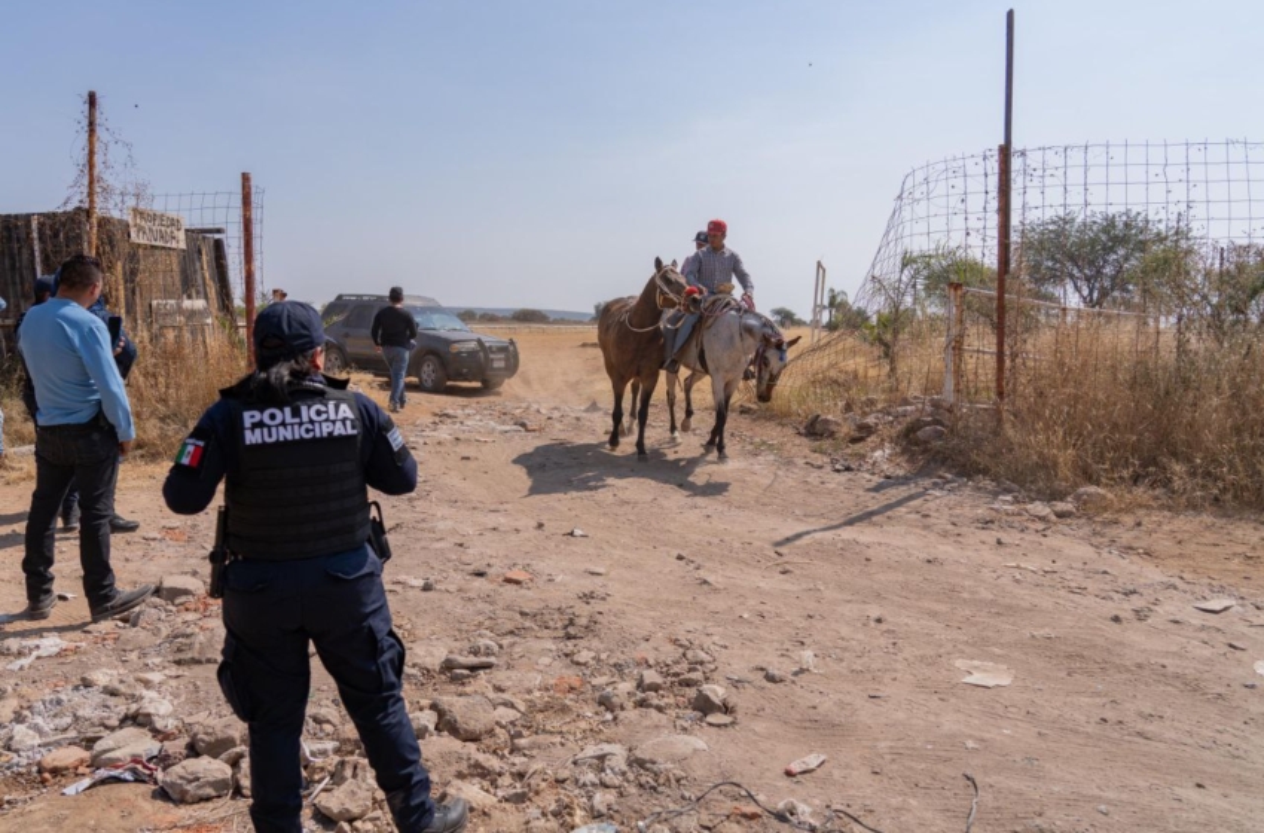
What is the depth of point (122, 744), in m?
4.172
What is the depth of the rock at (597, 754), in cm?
411.7
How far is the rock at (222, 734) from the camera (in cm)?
416.4
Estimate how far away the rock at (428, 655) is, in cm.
512.1
